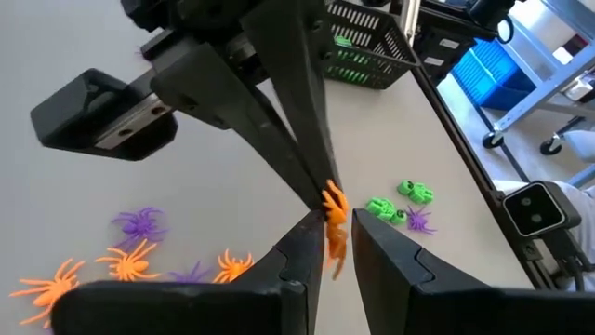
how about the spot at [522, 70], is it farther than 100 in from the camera No
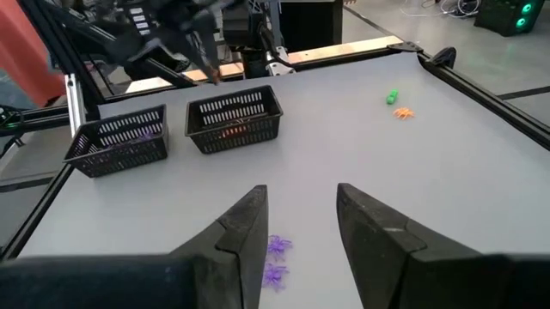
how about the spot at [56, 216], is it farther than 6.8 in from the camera Yes
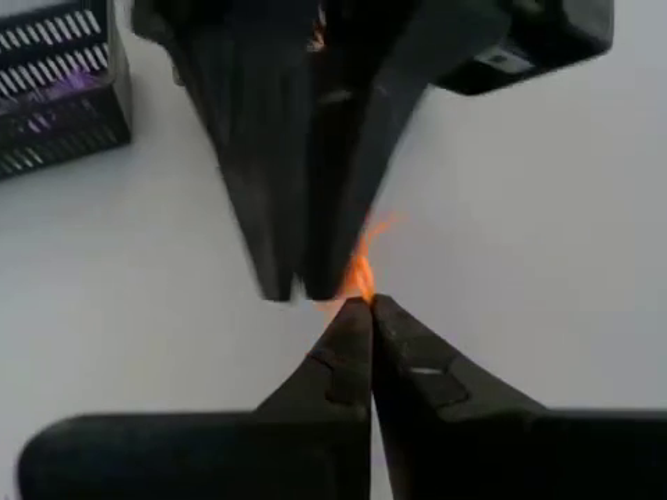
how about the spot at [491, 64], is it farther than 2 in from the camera Yes
